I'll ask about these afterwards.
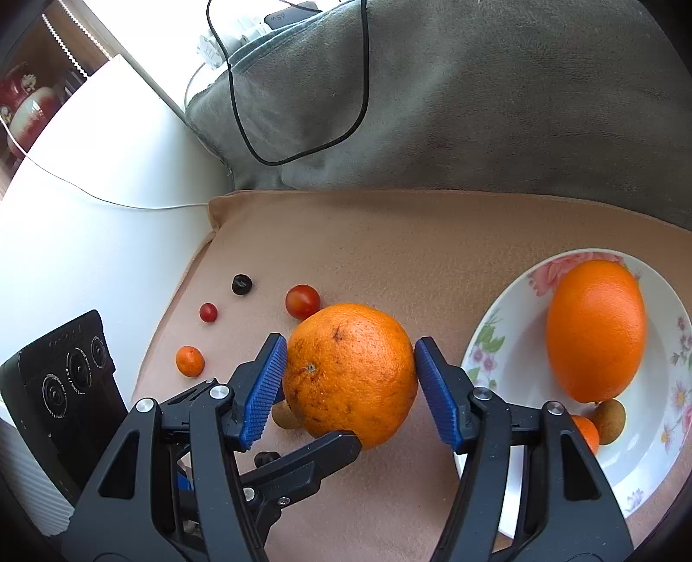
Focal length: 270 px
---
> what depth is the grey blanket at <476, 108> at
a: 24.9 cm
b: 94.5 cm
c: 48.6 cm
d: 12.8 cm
d
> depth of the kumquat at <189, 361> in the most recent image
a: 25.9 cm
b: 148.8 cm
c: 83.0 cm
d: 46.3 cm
a
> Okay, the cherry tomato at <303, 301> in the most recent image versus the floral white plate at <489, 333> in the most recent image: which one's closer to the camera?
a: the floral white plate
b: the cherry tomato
a
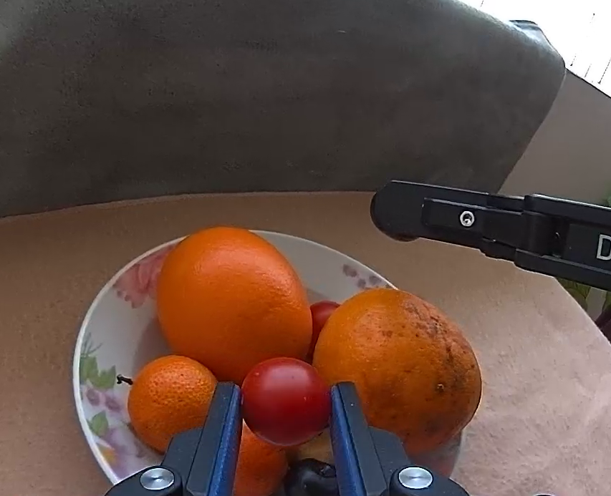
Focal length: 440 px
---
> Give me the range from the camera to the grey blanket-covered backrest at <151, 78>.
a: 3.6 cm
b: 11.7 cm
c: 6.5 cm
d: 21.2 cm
d
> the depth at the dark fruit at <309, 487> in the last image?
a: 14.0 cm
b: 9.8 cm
a
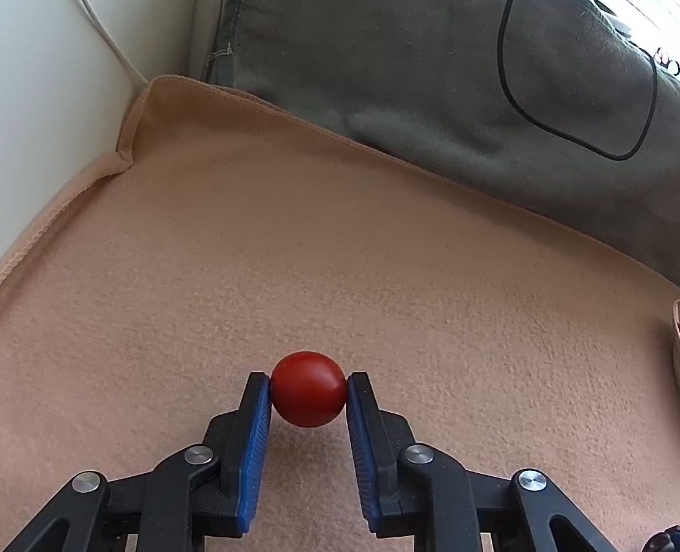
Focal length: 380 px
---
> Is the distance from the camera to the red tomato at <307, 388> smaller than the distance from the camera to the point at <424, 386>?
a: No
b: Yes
b
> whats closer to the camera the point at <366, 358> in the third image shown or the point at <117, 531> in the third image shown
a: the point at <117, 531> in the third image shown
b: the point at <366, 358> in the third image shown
a
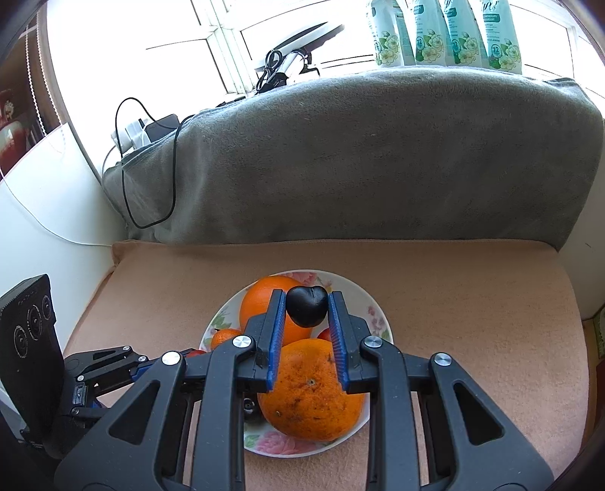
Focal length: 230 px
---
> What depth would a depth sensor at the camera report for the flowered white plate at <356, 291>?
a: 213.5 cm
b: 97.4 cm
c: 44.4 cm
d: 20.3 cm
d
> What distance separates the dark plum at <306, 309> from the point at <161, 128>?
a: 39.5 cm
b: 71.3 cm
a
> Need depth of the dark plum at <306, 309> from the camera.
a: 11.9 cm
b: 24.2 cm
a
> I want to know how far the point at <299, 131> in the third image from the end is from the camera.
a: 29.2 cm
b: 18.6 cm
a
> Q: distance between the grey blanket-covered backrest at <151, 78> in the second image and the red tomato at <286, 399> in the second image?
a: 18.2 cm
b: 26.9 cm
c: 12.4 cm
a
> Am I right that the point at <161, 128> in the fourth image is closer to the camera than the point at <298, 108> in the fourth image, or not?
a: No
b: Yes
a
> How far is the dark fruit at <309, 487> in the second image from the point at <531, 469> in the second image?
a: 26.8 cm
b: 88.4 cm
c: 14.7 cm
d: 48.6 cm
c
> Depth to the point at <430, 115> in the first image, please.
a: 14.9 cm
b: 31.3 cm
a
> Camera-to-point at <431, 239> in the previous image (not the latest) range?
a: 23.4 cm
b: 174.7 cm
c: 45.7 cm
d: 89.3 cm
a
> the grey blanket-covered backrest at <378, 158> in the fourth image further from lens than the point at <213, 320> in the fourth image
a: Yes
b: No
b
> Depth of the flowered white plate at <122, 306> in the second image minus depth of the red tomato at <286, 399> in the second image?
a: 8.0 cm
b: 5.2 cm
a
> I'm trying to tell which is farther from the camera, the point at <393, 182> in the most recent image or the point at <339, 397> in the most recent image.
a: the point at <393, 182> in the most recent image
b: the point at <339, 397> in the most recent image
a
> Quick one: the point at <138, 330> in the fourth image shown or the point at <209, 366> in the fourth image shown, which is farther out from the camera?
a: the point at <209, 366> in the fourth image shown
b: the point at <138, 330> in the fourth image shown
b
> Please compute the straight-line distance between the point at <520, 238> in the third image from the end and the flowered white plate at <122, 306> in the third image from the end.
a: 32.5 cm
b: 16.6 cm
b
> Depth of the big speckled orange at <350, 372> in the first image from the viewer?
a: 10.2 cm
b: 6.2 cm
a
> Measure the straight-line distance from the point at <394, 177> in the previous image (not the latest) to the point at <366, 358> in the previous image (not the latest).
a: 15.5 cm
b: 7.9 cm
a
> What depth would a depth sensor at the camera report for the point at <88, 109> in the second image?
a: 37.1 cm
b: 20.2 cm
b
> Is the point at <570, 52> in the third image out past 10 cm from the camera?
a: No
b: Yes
b
